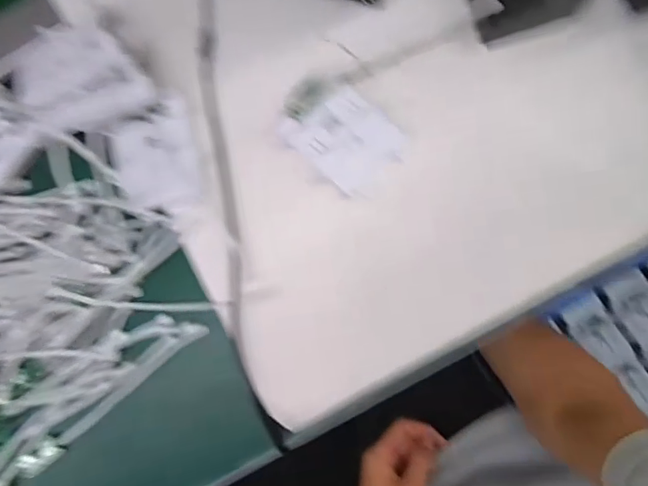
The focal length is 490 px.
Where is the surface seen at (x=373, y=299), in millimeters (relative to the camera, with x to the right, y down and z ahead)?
(38, 44, 384)

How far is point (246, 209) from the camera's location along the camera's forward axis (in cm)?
36.2

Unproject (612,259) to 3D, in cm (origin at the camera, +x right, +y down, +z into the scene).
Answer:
(20.0, 1.1, 34.3)

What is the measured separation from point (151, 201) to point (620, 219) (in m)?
0.329

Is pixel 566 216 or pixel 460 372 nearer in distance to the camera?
pixel 566 216

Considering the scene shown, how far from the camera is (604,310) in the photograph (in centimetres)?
71.3

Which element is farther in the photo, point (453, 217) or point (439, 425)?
point (439, 425)

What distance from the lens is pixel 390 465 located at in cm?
45.4

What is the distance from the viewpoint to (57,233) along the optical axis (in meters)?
0.354

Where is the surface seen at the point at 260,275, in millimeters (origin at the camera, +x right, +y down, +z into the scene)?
(-47, 24, 364)

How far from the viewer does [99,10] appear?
1.178ft

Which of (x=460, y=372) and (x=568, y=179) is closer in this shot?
(x=568, y=179)

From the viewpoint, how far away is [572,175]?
353mm

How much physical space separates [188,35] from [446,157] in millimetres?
212

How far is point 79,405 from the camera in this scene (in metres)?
0.360

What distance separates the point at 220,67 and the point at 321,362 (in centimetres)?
23.4

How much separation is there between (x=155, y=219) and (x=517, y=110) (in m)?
0.274

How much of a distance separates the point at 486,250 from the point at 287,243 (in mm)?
148

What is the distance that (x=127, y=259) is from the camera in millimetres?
358

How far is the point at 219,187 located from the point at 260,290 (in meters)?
0.080

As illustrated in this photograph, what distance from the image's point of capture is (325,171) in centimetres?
34.9
